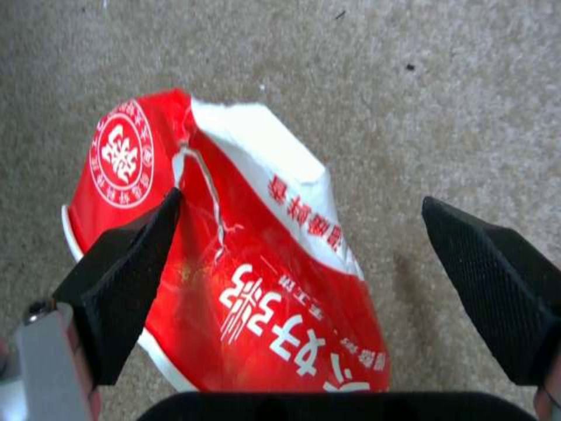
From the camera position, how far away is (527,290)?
0.240 ft

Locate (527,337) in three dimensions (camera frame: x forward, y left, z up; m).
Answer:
(0.073, -0.064, -0.025)

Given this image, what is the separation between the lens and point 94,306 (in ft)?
0.230

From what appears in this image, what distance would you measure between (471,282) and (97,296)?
4.46 inches

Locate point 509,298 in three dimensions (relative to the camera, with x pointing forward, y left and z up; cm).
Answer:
(7.9, -6.4, -1.9)

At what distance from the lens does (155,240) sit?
10.0 centimetres

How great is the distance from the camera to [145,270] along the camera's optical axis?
0.309ft

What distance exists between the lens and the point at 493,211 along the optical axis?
15.1 centimetres

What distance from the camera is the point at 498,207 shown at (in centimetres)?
15.1

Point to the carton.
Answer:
[245, 264]

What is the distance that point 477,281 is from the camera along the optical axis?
92 millimetres

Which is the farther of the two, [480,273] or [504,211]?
[504,211]

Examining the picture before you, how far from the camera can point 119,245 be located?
8.7 centimetres

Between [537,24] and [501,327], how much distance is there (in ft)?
0.504

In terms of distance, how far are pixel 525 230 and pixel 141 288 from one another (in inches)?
7.24

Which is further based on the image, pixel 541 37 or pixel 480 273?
pixel 541 37
